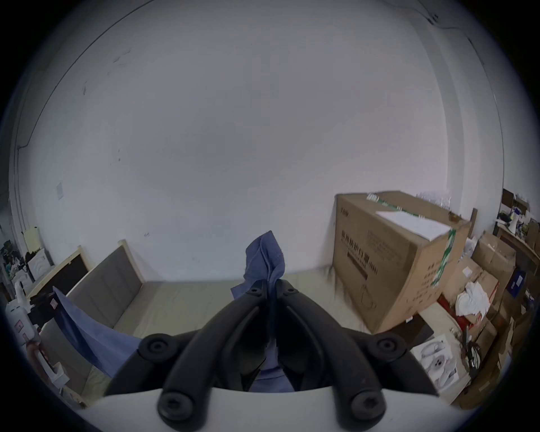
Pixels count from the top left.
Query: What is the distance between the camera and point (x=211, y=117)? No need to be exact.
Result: 70 cm
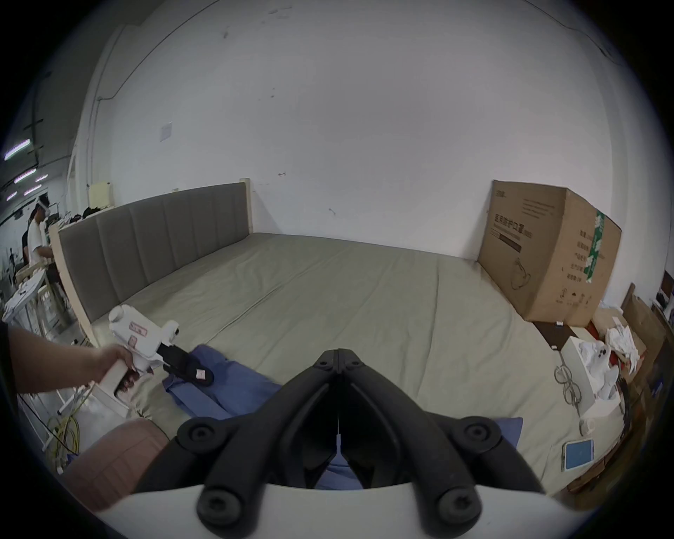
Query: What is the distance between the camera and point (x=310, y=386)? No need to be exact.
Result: 7 cm
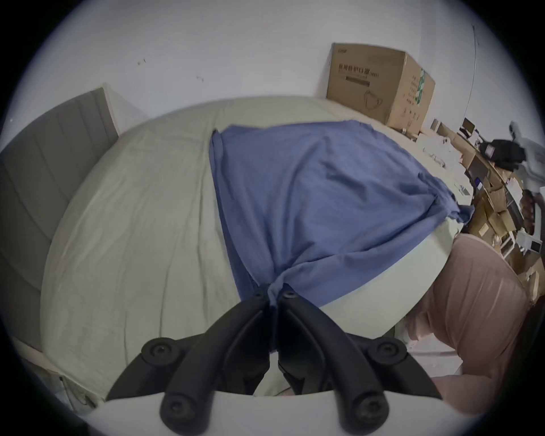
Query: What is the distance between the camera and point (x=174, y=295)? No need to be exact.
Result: 14 cm
